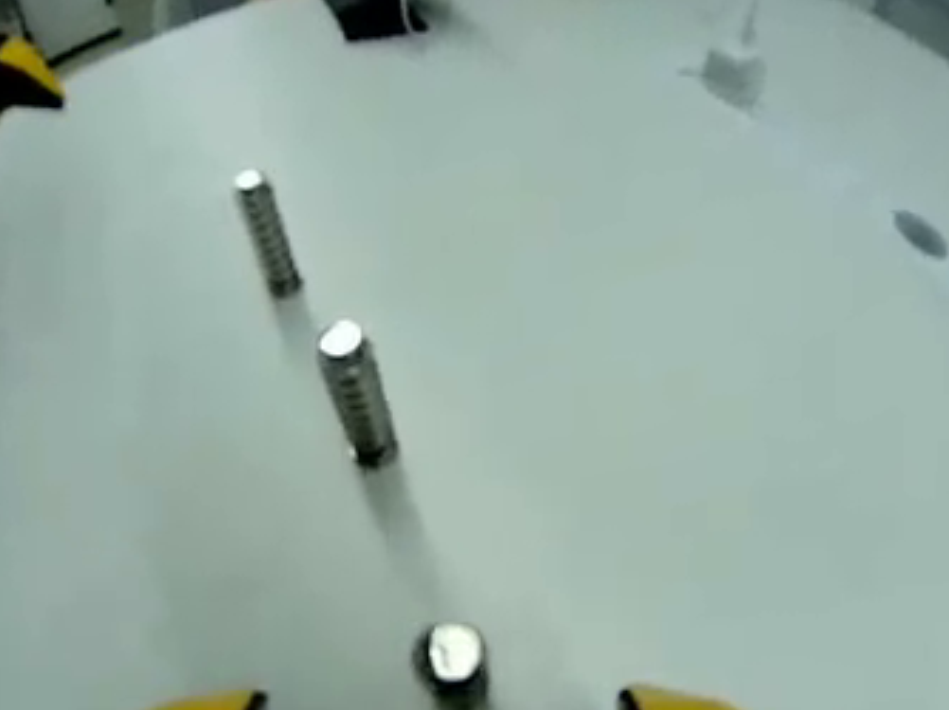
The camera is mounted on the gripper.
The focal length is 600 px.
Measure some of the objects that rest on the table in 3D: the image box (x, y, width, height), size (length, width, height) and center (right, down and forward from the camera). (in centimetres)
1. silver metal bolt: [318, 321, 80, 148], [1.5, 1.1, 5.7], [-3.3, 1.5, 17.6] cm

